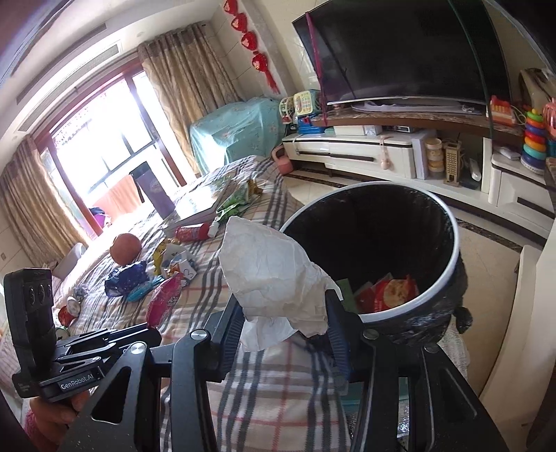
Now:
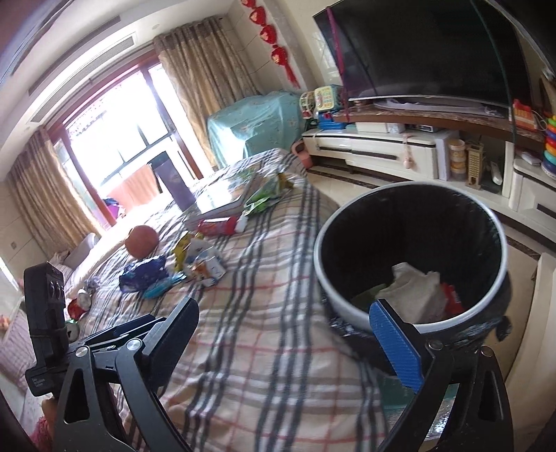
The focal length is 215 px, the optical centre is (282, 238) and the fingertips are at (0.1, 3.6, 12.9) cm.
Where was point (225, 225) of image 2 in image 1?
[199, 230]
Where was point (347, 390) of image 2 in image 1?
[297, 377]
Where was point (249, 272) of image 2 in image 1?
[217, 273]
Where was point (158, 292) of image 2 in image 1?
[139, 295]
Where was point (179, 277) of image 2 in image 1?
[158, 280]
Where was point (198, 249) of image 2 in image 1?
[173, 253]
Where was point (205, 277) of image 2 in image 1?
[179, 279]
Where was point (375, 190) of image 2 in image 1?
[334, 192]
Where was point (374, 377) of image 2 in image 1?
[329, 367]
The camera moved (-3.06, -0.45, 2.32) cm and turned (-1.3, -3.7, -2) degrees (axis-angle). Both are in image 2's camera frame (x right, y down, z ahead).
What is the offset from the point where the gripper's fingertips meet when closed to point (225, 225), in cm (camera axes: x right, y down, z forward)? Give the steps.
Match in image 1: (199, 230)
Lens distortion: too large to triangulate
Estimated depth ≈ 35.4 cm
Right of the camera ≈ -9.6 cm
Down from the camera ≈ -2.3 cm
Offset = (right, down, depth) - fingertips = (-9.6, -2.3, 35.4) - (0.1, 3.6, 12.9) = (-9.7, -5.9, 22.5) cm
Would closing now pinch that exact spot? no
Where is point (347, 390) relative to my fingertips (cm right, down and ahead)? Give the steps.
Match in image 1: (297, 377)
Lens distortion: too large to triangulate
Estimated depth ≈ 12.5 cm
Right of the camera ≈ 4.8 cm
Down from the camera ≈ 11.4 cm
Offset = (right, down, depth) - fingertips = (4.8, 11.4, 12.5) - (0.1, 3.6, 12.9) = (4.7, 7.8, -0.4) cm
Would closing now pinch that exact spot? no
